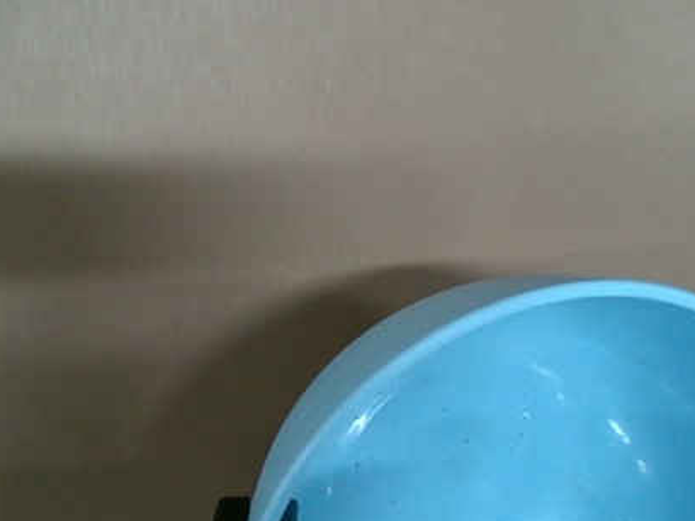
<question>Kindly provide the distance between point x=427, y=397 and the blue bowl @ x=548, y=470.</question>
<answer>4.6 cm</answer>
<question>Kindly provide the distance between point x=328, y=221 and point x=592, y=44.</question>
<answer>9.0 cm</answer>
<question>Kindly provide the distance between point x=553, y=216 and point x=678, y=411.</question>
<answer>6.2 cm</answer>
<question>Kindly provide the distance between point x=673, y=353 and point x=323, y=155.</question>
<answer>9.8 cm</answer>
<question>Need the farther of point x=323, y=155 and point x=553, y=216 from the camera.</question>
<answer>point x=553, y=216</answer>
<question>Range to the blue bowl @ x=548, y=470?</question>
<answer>18.6 cm</answer>
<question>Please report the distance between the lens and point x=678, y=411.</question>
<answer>17.0 cm</answer>
